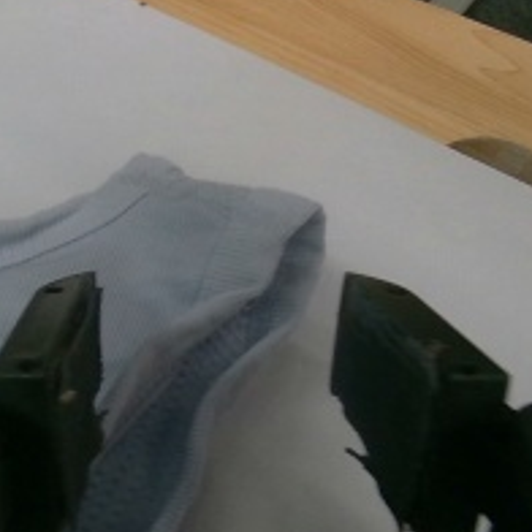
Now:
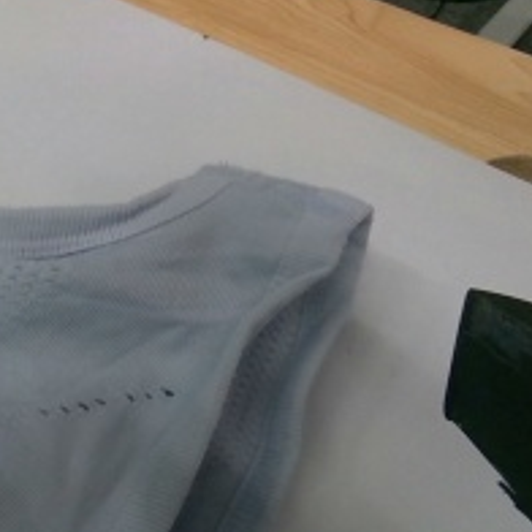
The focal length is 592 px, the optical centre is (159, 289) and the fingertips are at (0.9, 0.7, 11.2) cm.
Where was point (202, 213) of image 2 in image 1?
[111, 230]
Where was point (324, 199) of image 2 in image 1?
[255, 202]
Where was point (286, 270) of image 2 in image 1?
[210, 292]
